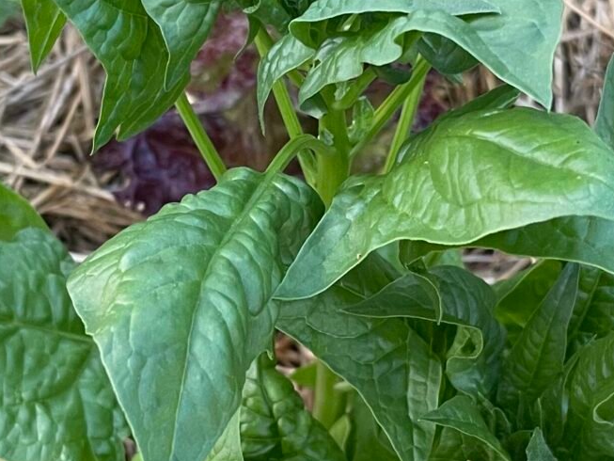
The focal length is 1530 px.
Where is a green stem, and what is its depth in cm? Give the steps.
Pixel: (404, 123)
Opposite edges: (385, 173), (424, 74)
Size in pixels = sqrt((424 - 385)^2 + (173 - 74)^2) = 106 px
Real size: about 3.5 cm
Depth = focal length * real size / size in pixels = 1530 * 3.5 / 106 = 50.5 cm
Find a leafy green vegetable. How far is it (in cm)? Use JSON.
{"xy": [191, 313], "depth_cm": 35.0}
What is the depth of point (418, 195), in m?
0.371
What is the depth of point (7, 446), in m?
0.434
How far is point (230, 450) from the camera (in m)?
0.427
